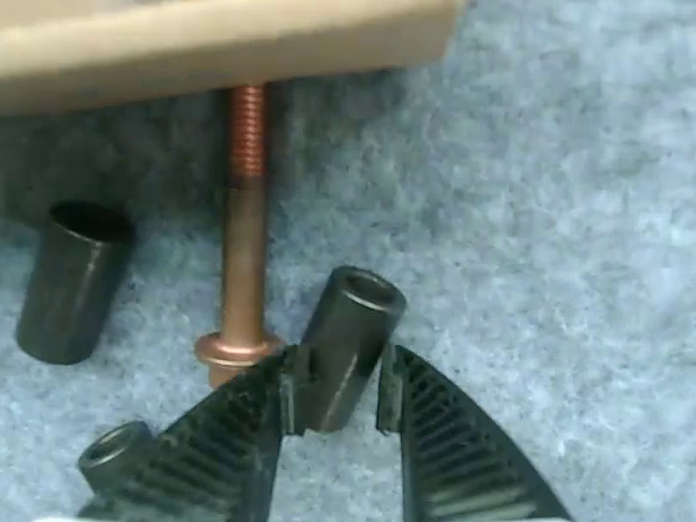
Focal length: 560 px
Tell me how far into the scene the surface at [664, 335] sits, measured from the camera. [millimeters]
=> 123 millimeters
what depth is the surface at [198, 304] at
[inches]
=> 5.4 inches
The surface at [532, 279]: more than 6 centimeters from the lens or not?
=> Yes
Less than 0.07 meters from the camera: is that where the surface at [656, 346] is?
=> No
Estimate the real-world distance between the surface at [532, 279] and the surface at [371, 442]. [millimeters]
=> 57 millimeters
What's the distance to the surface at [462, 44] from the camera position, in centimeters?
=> 11.3 centimeters
